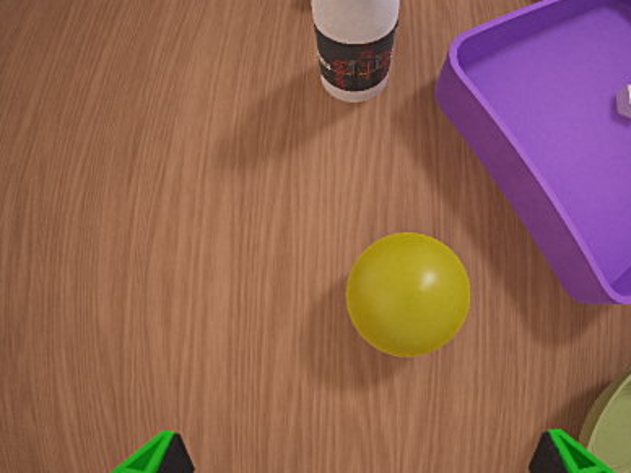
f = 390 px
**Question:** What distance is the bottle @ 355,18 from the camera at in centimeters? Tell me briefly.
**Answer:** Approximately 17.6 cm.

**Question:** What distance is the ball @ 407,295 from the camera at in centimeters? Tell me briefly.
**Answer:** Approximately 17.2 cm.

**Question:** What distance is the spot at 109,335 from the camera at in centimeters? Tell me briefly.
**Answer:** Approximately 25.1 cm.

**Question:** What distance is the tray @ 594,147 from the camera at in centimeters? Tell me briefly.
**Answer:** Approximately 23.7 cm.

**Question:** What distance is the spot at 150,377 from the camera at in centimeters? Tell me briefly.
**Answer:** Approximately 24.3 cm.

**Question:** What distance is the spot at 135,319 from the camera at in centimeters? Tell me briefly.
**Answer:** Approximately 25.0 cm.

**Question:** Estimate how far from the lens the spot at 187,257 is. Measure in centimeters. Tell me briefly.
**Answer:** Its depth is about 25.3 cm.

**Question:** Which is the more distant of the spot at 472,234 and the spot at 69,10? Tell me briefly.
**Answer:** The spot at 69,10, by depth.

